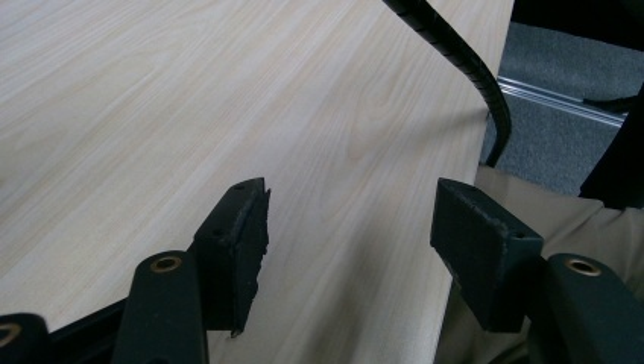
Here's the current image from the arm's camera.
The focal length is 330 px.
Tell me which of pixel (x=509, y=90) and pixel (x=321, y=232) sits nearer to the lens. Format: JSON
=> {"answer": "pixel (x=321, y=232)"}
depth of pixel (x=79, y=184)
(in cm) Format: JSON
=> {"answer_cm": 18.0}
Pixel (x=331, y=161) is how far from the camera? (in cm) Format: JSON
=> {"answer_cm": 19.3}
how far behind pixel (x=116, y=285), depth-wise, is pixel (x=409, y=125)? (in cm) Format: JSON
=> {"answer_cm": 6.1}
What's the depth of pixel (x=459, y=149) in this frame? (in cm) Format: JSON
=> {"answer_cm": 20.1}
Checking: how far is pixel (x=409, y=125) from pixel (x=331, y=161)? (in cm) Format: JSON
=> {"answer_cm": 5.9}
